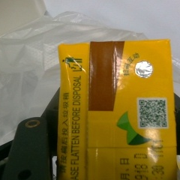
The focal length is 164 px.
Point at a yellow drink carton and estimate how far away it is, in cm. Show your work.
Position in the image: (116, 112)
Opposite edges: (58, 109), (174, 109)
Apparent span = 174 - 58 = 116 px
Actual span: about 4.7 cm
Distance from the camera = focal length * actual span / apparent span = 164 * 4.7 / 116 = 6.6 cm
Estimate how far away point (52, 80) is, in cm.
15.8
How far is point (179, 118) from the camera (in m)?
0.07
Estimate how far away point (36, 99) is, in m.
0.16
